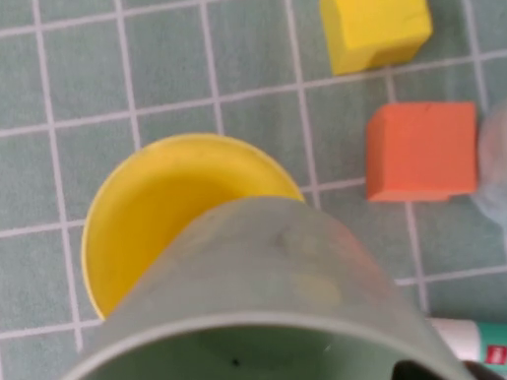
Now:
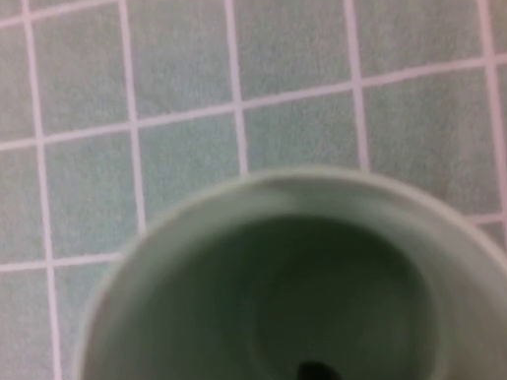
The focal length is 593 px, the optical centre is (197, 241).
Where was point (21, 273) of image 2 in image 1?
out of view
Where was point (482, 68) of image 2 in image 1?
[296, 91]
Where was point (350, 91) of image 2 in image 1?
[212, 104]
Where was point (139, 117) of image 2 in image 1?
[55, 120]
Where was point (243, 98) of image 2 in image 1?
[136, 108]
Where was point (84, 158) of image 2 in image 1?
[10, 152]
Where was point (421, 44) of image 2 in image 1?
[257, 74]
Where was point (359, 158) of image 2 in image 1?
hidden
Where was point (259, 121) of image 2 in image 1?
[148, 124]
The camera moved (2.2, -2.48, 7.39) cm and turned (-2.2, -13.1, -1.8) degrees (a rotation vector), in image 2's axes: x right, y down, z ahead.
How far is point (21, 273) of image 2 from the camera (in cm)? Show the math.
Match in image 1: out of view, so can't triangulate
Depth ≈ 23.7 cm
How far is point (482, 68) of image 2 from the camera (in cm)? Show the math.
Match in image 1: (296, 91)
Lens distortion: small
Without the rotation = (296, 91) rotated by (2.2, 13.1, 1.8) degrees = (451, 61)
Parallax in x = 451 - 482 = -31 px
Pixels from centre = 451 - 197 = 254 px
Depth = (focal length * move right - pixels from centre * move ahead) / parallax = (593 * 2.2 - 254 * 7.39) / (-31) = (1304.6 - 1877.06) / (-31) = -572.46 / (-31) = 18.5 cm
